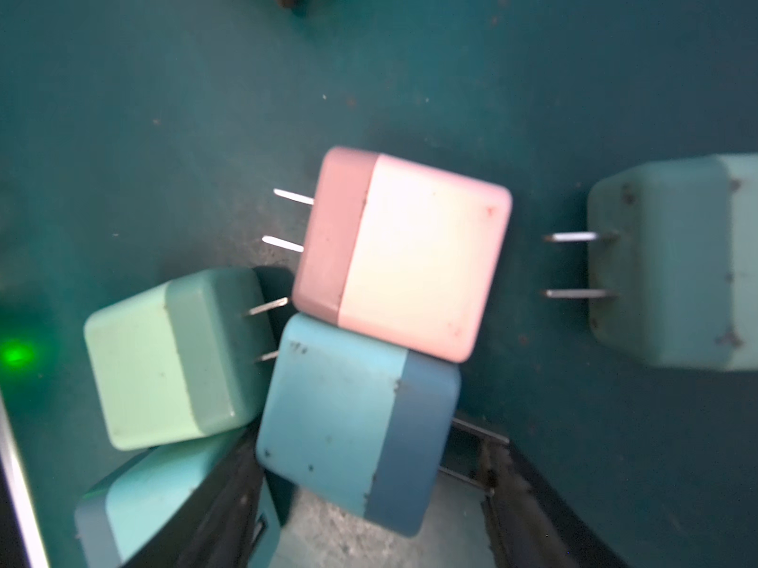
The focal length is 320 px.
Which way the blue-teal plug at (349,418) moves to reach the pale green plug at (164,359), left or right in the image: left.
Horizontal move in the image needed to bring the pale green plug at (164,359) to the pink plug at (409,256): right.
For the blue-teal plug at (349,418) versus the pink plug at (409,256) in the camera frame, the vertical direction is down.
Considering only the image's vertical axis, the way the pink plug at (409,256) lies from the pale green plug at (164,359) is up.
